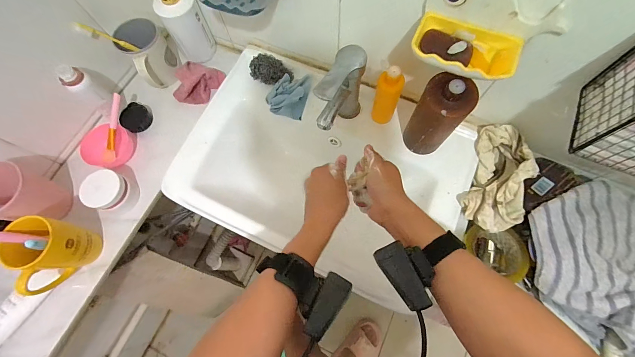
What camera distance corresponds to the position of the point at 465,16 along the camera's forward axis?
13.36 inches

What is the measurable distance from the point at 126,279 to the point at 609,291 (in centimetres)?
95.5

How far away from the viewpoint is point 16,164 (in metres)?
0.419

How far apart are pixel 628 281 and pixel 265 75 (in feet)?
2.180

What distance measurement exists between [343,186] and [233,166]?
0.273 meters

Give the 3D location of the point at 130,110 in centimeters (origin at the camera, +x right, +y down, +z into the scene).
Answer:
(-35.9, -13.1, 55.0)

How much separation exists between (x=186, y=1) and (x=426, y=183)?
0.520 metres

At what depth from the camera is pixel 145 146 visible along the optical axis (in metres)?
0.564

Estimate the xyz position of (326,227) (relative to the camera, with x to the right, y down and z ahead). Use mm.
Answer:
(11, 60, 350)

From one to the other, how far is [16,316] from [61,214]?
15.8 cm

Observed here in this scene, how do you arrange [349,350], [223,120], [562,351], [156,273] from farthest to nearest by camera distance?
[349,350], [156,273], [223,120], [562,351]

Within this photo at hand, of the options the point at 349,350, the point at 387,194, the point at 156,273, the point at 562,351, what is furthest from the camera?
the point at 349,350

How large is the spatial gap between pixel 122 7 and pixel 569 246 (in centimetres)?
108.7

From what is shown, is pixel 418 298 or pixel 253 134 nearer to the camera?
pixel 418 298

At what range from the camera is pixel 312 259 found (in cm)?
32.5

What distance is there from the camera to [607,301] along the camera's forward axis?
1.394 ft

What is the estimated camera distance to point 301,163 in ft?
1.911

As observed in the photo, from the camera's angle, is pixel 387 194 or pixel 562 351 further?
pixel 387 194

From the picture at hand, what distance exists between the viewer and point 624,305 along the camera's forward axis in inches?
16.38

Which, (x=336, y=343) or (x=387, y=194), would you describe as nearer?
(x=387, y=194)

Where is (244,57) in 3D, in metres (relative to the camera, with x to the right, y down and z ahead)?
(-0.144, -0.239, 0.567)

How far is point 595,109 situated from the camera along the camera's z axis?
32.7 centimetres

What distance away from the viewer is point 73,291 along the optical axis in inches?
18.36
